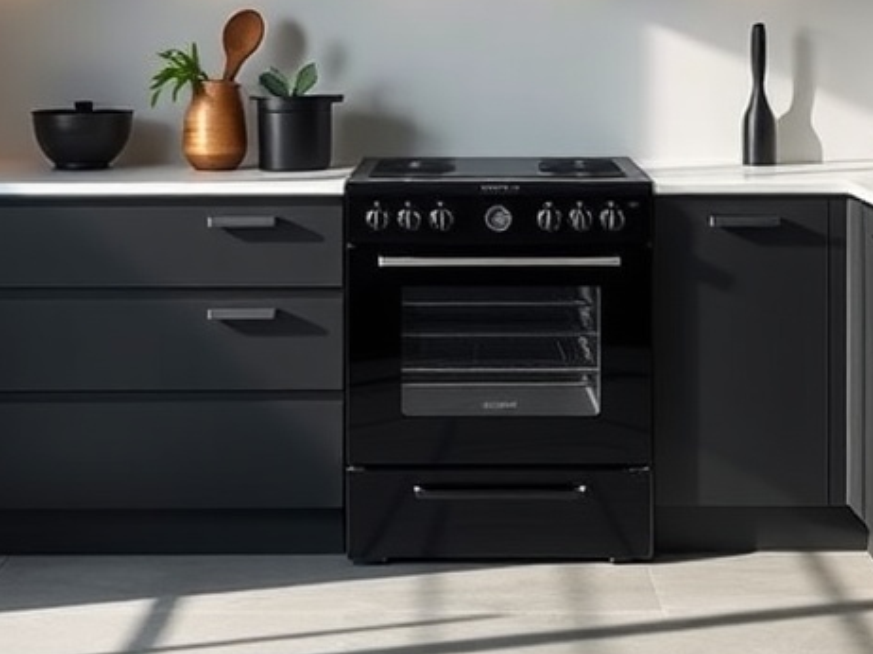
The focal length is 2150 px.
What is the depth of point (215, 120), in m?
5.148
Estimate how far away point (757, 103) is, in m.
5.250
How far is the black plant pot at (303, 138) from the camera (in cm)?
508.2
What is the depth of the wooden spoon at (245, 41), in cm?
527.0
